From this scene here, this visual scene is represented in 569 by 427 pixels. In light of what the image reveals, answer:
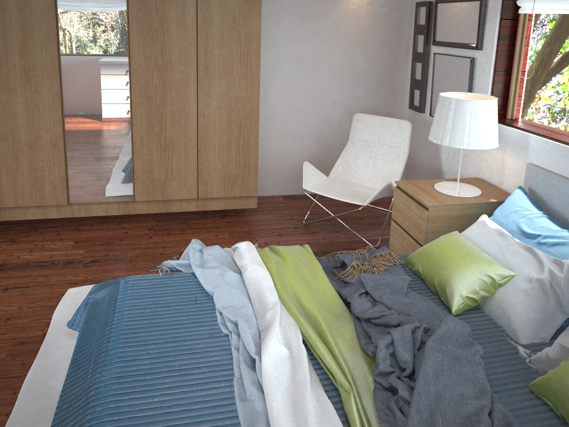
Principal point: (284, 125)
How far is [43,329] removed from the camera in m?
2.36

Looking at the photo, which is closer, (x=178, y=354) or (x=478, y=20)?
(x=178, y=354)

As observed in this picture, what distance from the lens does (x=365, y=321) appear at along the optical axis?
186 centimetres

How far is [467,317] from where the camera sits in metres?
2.05

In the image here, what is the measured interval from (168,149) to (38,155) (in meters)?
0.84

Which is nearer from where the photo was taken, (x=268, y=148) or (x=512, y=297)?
(x=512, y=297)

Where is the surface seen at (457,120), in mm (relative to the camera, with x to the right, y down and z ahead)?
(988, -29, 2767)

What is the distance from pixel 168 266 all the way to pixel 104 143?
50.0 inches

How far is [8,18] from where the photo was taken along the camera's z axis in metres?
3.01

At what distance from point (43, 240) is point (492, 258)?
9.19 ft

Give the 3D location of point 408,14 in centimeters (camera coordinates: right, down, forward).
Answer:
(107, -96, 420)

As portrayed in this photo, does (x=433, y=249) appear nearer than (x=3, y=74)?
Yes

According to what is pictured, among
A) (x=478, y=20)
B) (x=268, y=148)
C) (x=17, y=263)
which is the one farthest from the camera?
(x=268, y=148)

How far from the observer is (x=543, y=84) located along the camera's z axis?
2901 millimetres

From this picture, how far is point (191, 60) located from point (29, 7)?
3.41 ft

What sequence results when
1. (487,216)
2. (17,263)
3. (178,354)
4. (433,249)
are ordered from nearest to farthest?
(178,354)
(433,249)
(487,216)
(17,263)

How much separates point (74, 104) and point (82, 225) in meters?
0.93

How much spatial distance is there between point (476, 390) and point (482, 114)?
1640 millimetres

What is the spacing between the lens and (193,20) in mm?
3252

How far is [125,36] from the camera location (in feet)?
10.5

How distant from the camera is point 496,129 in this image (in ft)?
9.20

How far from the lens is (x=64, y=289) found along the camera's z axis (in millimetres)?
2705

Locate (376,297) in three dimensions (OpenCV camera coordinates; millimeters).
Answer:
(368, 686, 1939)
